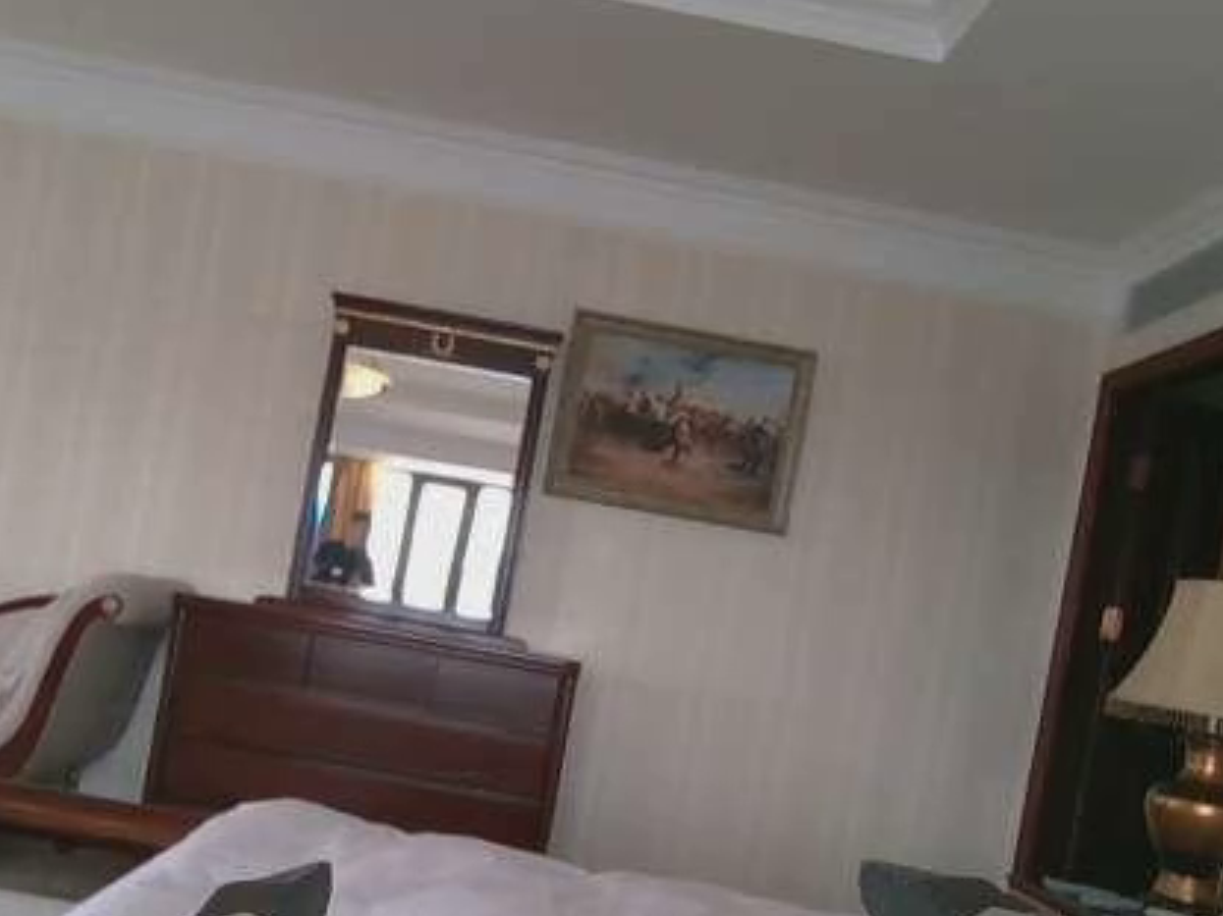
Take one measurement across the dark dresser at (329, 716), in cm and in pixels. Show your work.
True size: about 110.8 cm
Edges: (164, 697), (562, 744)
Size in the image = sqrt((562 - 164)^2 + (744 - 697)^2) = 401 px
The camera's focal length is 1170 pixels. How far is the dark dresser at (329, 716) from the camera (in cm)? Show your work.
Distance = focal length * true size / size in the image = 1170 * 110.8 / 401 = 323.3 cm
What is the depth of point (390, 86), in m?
3.461
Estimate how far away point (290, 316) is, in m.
3.676
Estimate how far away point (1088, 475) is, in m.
3.679
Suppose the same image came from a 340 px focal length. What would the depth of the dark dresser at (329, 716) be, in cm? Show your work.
Distance = focal length * true size / size in the image = 340 * 110.8 / 401 = 93.9 cm
